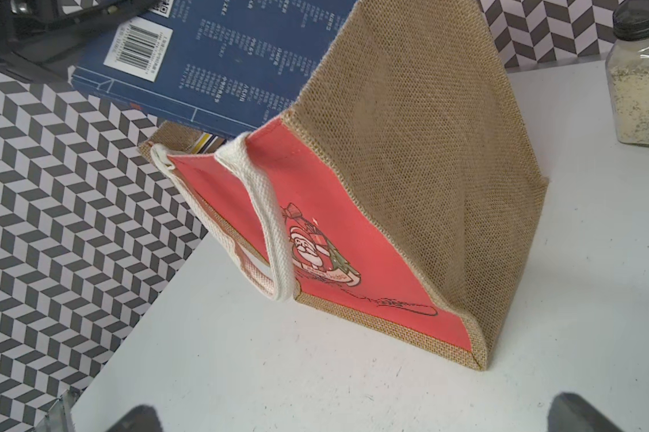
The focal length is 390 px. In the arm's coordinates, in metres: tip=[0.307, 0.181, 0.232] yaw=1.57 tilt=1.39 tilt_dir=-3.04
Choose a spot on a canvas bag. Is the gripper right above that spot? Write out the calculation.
Canvas bag: at (406, 130)
Spot straight below the gripper: below the image
Gap right in the image ≈ 0.037 m
Gap up in the image ≈ 0.161 m
Image right, in the arm's axes = (cos(yaw), sin(yaw)) = (cos(1.57), sin(1.57)) = (0.001, 1.000)
Image up, in the arm's axes = (-sin(yaw), cos(yaw)) = (-1.000, 0.001)
Move = gap right × image right + gap up × image up = 0.037 × (0.001, 1.000) + 0.161 × (-1.000, 0.001) = (-0.161, 0.037) m
New position = tip + move = (0.307, 0.181) + (-0.161, 0.037) = (0.146, 0.218) m
Length of the move = √((-0.161)² + 0.037²) = 0.165 m
Lined up (within 0.02 m)? 0.165 ≥ 0.02, so no
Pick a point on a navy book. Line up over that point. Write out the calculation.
Navy book: at (227, 23)
Spot straight below the gripper: below the image
Gap right in the image ≈ -0.043 m
Gap up in the image ≈ 0.234 m
Image right, in the arm's axes = (cos(yaw), sin(yaw)) = (cos(1.57), sin(1.57)) = (0.001, 1.000)
Image up, in the arm's axes = (-sin(yaw), cos(yaw)) = (-1.000, 0.001)
Move = gap right × image right + gap up × image up = -0.043 × (0.001, 1.000) + 0.234 × (-1.000, 0.001) = (-0.234, -0.043) m
New position = tip + move = (0.307, 0.181) + (-0.234, -0.043) = (0.073, 0.138) m
Length of the move = √((-0.234)² + (-0.043)²) = 0.238 m
Already lined up (within 0.02 m)? 0.238 ≥ 0.02, so no
